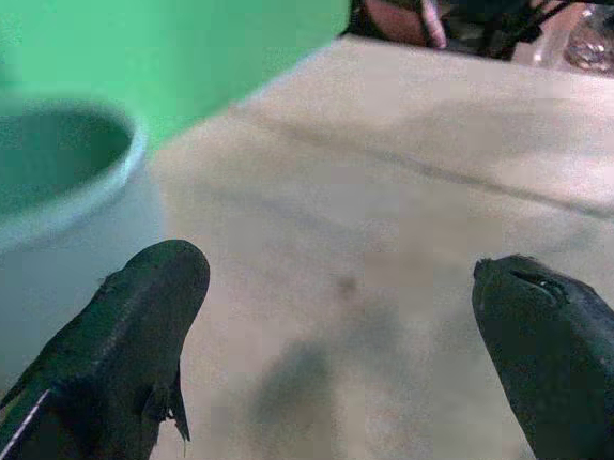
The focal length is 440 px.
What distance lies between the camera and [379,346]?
0.580ft

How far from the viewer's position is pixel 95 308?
0.07 m

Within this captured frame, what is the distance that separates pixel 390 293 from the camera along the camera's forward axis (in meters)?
0.20

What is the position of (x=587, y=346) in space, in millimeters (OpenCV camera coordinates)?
(42, 17, 65)

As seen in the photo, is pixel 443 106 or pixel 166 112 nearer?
pixel 166 112

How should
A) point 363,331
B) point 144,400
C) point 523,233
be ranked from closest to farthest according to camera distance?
point 144,400 < point 363,331 < point 523,233

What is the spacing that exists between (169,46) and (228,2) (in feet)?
0.22

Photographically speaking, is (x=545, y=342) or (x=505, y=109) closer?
(x=545, y=342)

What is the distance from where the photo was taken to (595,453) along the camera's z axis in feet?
0.21

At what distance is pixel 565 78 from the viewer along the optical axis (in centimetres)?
38.7

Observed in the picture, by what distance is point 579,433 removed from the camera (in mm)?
67

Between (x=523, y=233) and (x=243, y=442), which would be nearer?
(x=243, y=442)

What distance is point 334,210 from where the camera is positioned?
0.789 feet

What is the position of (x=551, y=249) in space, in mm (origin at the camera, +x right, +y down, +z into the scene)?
(124, 10, 223)

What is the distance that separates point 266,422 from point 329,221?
111mm

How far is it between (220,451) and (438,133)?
0.25 metres

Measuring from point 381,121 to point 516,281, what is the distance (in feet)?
0.83

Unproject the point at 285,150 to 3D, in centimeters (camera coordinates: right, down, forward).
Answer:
(-1.4, -5.2, 28.7)

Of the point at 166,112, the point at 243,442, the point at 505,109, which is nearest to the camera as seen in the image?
the point at 243,442

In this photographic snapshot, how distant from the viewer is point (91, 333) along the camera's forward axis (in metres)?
0.06

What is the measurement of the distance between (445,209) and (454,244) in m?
0.03

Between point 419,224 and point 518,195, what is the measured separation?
0.07 m

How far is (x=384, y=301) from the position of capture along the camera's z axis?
194 millimetres
